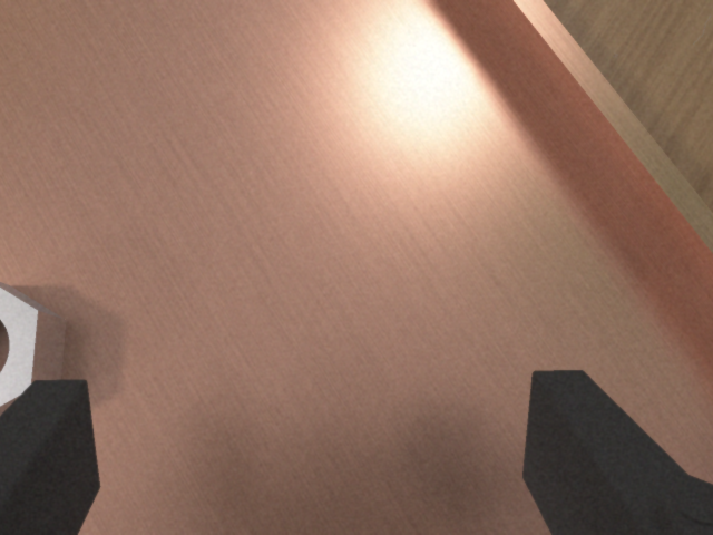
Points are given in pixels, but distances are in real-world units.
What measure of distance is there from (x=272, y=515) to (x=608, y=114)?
127 mm

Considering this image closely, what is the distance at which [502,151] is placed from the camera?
0.19 m

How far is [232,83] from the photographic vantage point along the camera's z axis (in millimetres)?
191

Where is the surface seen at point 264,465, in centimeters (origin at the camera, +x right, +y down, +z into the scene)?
(-2.3, 4.9, 16.9)

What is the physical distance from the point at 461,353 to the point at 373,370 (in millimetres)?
23

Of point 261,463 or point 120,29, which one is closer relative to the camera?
point 261,463

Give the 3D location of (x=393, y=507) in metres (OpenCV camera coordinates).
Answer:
(0.009, 0.059, 0.168)

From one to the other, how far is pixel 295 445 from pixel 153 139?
92 mm

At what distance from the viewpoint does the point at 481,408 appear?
0.17 meters

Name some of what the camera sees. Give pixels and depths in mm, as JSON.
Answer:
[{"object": "tray", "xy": [303, 256], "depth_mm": 181}]

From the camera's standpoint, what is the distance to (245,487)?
168 mm

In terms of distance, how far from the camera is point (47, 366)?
6.48 inches

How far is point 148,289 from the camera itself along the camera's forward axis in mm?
178

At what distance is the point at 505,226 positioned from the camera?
0.600 ft

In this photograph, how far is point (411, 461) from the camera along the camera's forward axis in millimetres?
170

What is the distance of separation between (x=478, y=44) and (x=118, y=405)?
13.9cm
